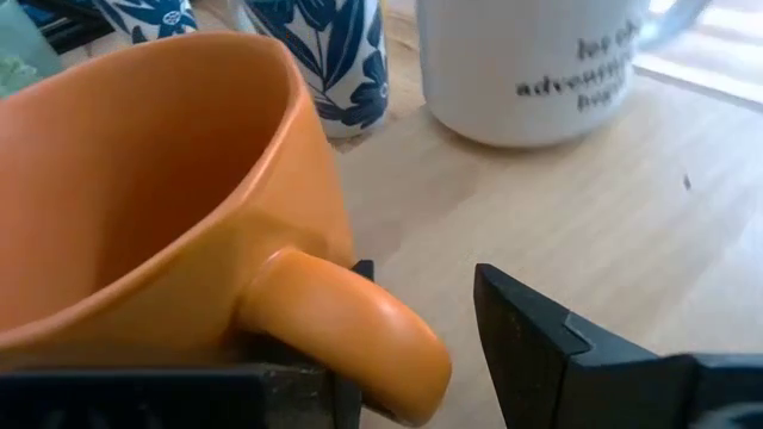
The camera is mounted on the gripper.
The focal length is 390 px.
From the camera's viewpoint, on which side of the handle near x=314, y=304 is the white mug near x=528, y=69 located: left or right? right
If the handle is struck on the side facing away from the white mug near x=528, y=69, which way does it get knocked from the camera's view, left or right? right
